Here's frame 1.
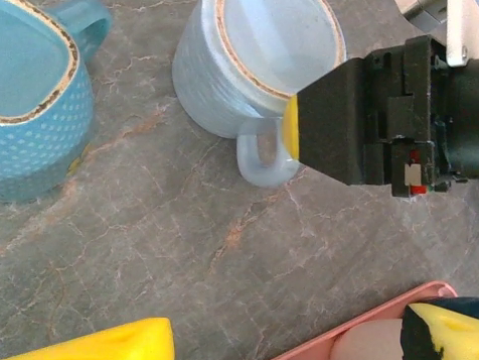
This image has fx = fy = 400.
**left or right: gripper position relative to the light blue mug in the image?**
right

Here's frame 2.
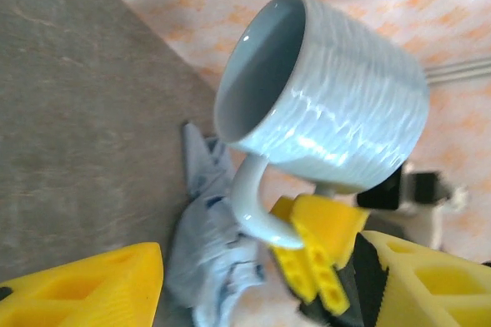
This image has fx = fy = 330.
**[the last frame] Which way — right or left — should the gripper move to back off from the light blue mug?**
left

